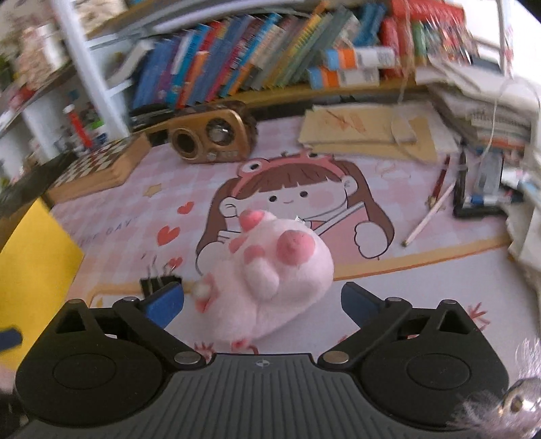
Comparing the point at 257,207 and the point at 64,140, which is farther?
the point at 64,140

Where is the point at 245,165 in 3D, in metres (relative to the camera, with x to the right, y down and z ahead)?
(-0.023, -0.088, 0.371)

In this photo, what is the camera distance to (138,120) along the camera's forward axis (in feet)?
1.764

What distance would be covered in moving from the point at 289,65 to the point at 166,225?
419 mm

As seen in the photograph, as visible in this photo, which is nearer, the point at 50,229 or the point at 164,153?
the point at 50,229

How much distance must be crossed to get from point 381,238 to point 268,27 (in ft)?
1.535

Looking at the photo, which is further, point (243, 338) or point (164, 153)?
point (164, 153)

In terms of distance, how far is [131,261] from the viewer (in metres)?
0.286

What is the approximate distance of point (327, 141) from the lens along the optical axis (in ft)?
1.159

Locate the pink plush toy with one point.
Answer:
(271, 270)

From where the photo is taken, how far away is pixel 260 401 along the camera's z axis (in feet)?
0.140

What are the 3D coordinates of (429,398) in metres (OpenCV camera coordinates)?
(0.037, 0.038, 0.035)

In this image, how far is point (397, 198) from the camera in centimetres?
25.6

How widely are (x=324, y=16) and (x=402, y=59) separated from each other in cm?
19.0

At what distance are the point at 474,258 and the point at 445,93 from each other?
28.4 cm

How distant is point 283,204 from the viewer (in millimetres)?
292

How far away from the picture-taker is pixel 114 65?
491 mm

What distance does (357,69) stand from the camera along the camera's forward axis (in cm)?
40.7
